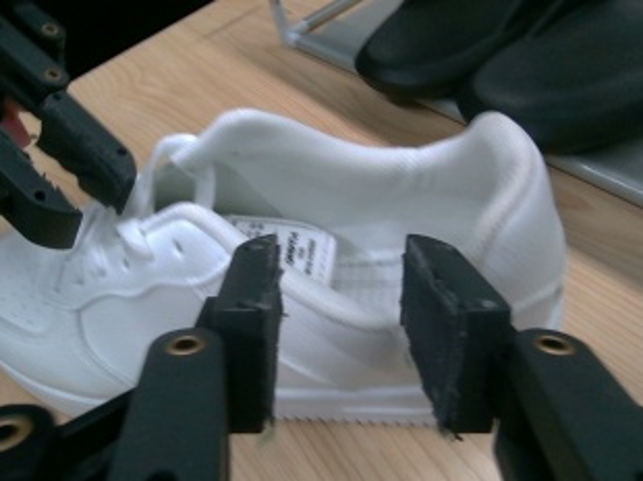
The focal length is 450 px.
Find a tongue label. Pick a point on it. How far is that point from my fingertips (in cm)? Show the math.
Where the fingertips would meet: at (341, 274), depth ~ 11.2 cm
Tongue label: at (308, 245), depth ~ 18.3 cm
Ahead = object depth - fingertip depth = 18.3 - 11.2 = 7.1 cm
Right of the fingertips ~ -0.8 cm
Down from the fingertips ~ -0.8 cm
Straight-line distance = sqrt(ahead**2 + right**2 + down**2) = sqrt(7.1**2 + (-0.8)**2 + (-0.8)**2) = 7.2 cm
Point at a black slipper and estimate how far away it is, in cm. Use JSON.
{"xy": [635, 61], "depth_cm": 22.3}
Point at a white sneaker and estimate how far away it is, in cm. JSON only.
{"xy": [69, 309], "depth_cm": 18.1}
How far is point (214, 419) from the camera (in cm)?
5.6
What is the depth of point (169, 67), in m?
0.442
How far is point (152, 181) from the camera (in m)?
0.173
